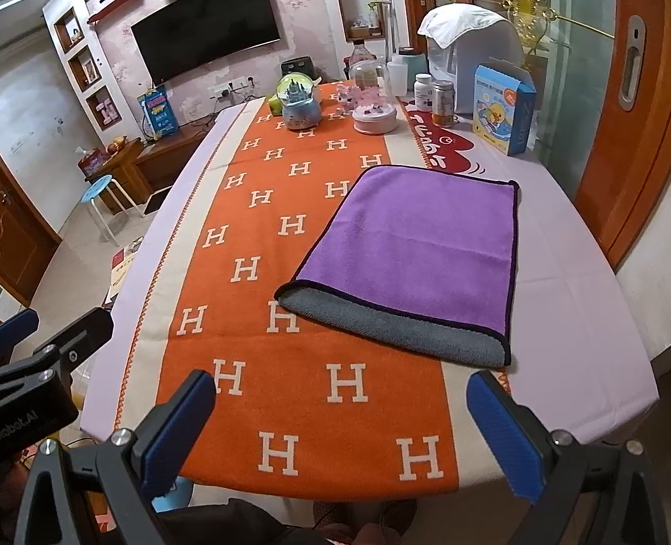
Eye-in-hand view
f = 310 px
A string stretched from the purple towel @ column 420, row 245 to the pale lilac tablecloth @ column 574, row 300 would measure 243 mm.
Between point column 577, row 183 and the pale lilac tablecloth @ column 574, row 300, the one that lies farther from the camera is point column 577, row 183.
Along the camera's viewing axis, point column 566, row 316 is 316 mm out.
From the camera's viewpoint, the farther of point column 176, row 161 and point column 368, row 264 is point column 176, row 161.
